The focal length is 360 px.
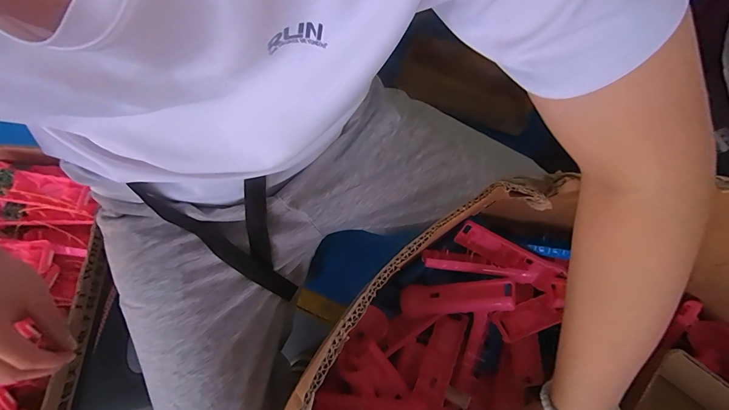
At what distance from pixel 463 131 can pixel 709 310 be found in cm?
40.3

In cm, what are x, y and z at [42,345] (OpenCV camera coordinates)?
(-29.1, 12.7, 32.7)

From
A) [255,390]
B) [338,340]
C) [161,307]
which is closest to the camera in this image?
[338,340]

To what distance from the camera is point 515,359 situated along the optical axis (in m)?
0.53

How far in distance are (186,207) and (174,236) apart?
4.4cm

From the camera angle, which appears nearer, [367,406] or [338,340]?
[338,340]

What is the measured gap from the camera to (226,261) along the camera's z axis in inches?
17.32

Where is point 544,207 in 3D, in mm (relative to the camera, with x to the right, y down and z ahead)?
(161, 2, 325)

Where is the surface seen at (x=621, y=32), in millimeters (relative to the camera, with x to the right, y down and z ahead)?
(116, -78, 164)

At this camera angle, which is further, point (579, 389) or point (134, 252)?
point (134, 252)

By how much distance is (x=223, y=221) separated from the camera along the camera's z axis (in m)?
0.42

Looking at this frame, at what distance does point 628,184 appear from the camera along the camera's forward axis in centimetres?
22.1

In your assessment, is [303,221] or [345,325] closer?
[345,325]

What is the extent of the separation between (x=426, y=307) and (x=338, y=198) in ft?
0.66

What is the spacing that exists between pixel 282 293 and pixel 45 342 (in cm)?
24.8

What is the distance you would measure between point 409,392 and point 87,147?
498 mm

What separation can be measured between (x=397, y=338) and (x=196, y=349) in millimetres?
265

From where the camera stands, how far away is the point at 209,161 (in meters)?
0.33

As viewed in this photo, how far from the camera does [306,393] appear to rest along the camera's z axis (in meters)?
0.25

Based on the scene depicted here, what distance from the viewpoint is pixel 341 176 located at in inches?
18.55

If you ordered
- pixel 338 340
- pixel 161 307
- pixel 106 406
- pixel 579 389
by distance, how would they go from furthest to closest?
1. pixel 106 406
2. pixel 161 307
3. pixel 579 389
4. pixel 338 340

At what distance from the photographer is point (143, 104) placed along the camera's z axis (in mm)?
267

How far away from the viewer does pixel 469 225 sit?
0.52 metres
